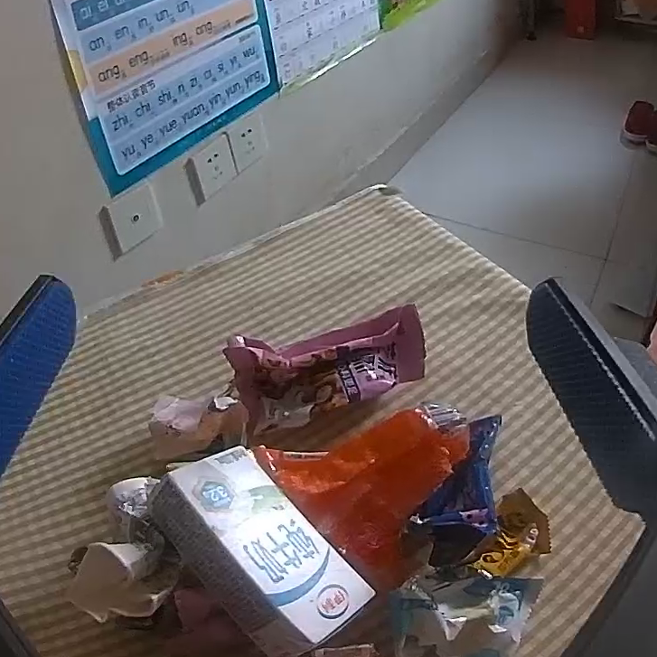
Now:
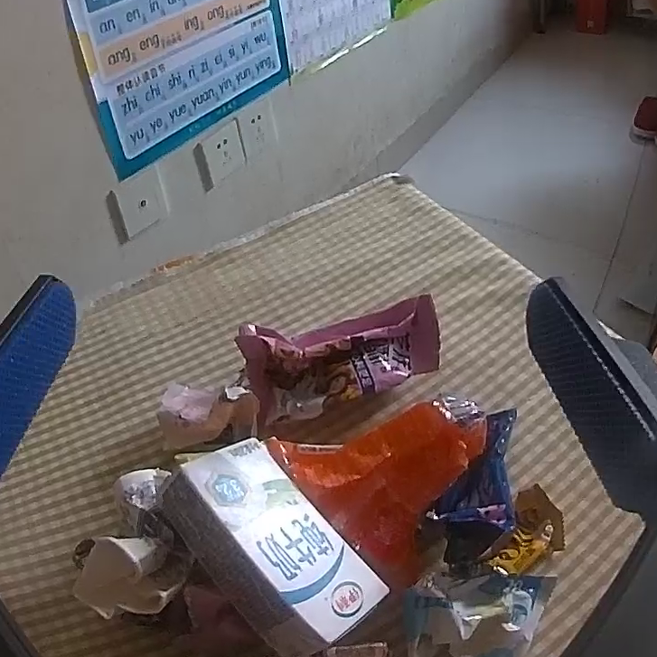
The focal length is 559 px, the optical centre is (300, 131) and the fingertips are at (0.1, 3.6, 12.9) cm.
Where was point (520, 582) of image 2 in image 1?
[507, 584]
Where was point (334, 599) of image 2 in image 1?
[320, 601]
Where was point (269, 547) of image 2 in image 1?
[255, 551]
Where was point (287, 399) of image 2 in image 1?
[275, 408]
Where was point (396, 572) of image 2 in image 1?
[382, 575]
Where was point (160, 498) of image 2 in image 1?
[150, 505]
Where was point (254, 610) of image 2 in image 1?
[242, 612]
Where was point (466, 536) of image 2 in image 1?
[450, 539]
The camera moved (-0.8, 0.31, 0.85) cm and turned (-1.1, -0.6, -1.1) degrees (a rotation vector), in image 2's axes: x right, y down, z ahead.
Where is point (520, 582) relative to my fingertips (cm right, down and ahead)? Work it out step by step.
Match in image 1: (507, 584)
Lens distortion: too large to triangulate
Depth by eye: about 19.6 cm
Right of the camera: about 11.2 cm
Down from the camera: about 22.8 cm
Offset = (right, down, depth) - fingertips = (11.2, 22.8, 19.6) - (0.1, 3.6, 12.9) = (11.1, 19.2, 6.7) cm
Between the fingers? no
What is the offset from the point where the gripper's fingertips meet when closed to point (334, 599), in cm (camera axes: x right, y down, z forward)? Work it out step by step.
Match in image 1: (320, 601)
Lens distortion: too large to triangulate
Depth by eye: about 18.4 cm
Right of the camera: about 1.6 cm
Down from the camera: about 21.0 cm
Offset = (right, down, depth) - fingertips = (1.6, 21.0, 18.4) - (0.1, 3.6, 12.9) = (1.5, 17.4, 5.5) cm
Between the fingers? no
